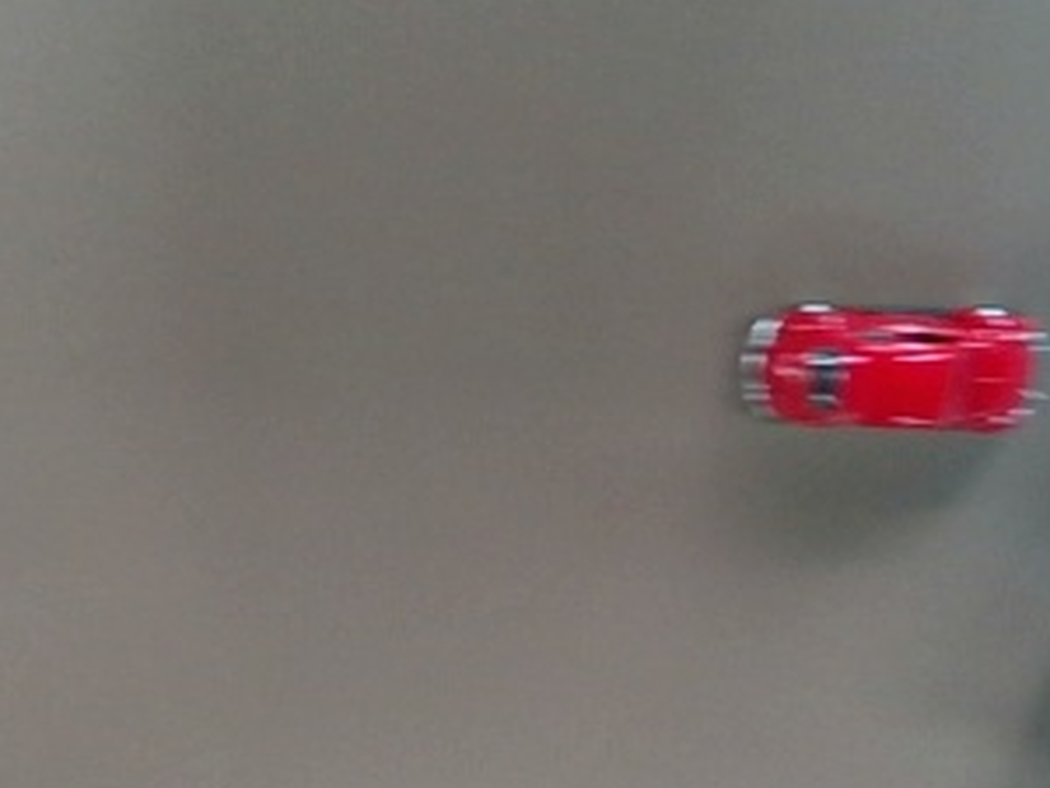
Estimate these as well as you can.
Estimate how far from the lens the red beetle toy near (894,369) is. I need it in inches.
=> Roughly 19.3 in
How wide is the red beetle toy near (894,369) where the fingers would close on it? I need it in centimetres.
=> Roughly 4.5 cm
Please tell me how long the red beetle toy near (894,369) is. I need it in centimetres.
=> Roughly 10.6 cm
